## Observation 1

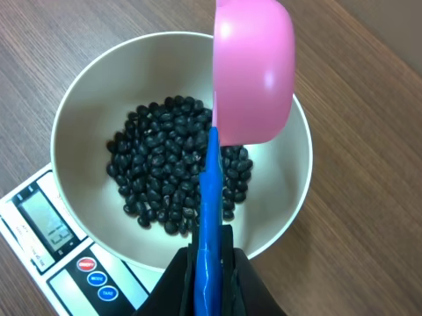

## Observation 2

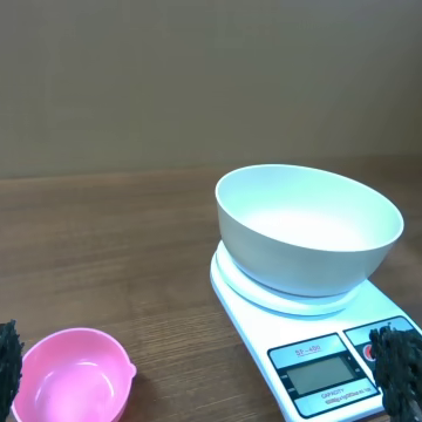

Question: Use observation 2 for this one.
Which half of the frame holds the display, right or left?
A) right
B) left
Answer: A)

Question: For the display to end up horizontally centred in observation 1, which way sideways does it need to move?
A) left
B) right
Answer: B)

